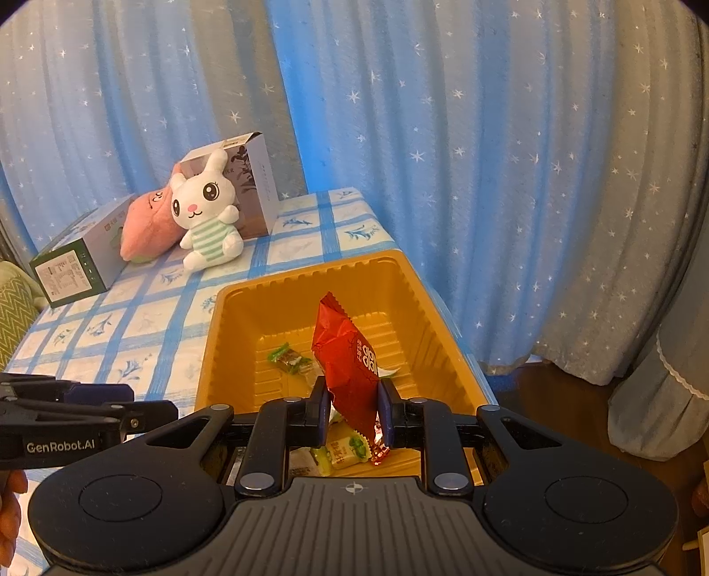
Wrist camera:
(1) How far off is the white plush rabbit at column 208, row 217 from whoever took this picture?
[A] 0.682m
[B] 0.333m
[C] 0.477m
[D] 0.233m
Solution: C
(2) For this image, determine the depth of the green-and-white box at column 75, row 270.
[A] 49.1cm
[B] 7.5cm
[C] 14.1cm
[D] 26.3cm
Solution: A
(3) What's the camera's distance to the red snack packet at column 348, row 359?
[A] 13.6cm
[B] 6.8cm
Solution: A
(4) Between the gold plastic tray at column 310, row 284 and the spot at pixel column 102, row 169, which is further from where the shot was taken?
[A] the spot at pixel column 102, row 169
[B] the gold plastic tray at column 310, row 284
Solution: A
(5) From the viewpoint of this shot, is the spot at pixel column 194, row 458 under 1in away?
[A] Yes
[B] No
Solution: B
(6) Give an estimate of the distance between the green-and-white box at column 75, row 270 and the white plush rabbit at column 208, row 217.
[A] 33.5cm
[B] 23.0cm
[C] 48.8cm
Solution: A
